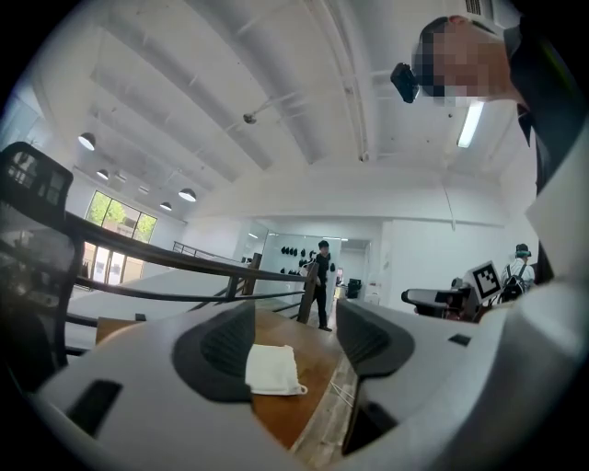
Along the camera's viewing axis, the point at (391, 145) is 219 centimetres out.
The photo places the point at (390, 162) at a depth of 242 centimetres.
The camera depth at the point at (346, 142) is 261 centimetres.
As far as I can tell, the point at (298, 201) is 309 centimetres from the camera.
